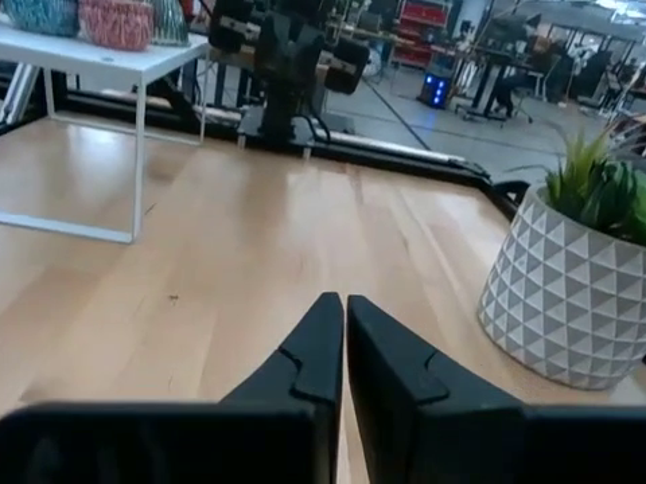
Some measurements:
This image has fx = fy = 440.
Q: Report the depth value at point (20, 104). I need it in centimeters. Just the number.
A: 58.2
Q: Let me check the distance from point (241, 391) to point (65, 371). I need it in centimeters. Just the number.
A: 24.7
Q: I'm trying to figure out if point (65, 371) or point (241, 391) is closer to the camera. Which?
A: point (241, 391)
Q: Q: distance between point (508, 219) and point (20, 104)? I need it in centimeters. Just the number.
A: 71.4
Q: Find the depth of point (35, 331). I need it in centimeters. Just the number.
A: 27.7
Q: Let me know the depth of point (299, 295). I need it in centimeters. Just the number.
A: 37.8
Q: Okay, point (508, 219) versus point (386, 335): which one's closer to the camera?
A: point (386, 335)
